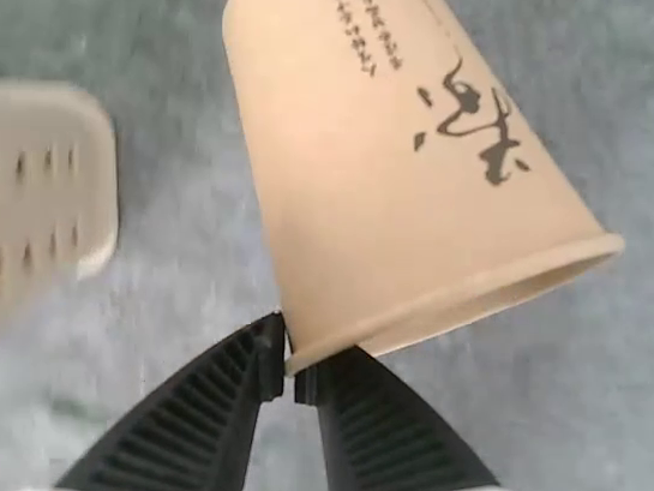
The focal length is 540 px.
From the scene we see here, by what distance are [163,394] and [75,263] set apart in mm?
113

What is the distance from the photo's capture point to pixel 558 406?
237mm

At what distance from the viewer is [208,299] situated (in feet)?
0.745

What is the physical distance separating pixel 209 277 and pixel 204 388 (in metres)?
0.127

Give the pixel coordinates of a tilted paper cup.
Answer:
[413,163]

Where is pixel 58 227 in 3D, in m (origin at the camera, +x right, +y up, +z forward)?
(-0.088, 0.006, 0.177)

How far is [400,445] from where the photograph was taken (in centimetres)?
9.0

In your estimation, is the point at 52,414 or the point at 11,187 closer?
the point at 11,187

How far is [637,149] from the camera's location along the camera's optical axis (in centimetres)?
21.2

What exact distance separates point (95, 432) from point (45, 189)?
125mm

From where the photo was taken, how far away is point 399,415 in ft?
0.316

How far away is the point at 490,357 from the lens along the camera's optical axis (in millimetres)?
232

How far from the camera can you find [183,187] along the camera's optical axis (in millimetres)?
217

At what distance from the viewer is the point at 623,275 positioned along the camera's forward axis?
0.223m

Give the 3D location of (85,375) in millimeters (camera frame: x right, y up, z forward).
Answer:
(-104, -56, 234)

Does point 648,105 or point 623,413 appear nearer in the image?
point 648,105

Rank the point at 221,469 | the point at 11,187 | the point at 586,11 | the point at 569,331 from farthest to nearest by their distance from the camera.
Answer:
the point at 569,331
the point at 586,11
the point at 11,187
the point at 221,469

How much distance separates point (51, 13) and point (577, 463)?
0.943 feet
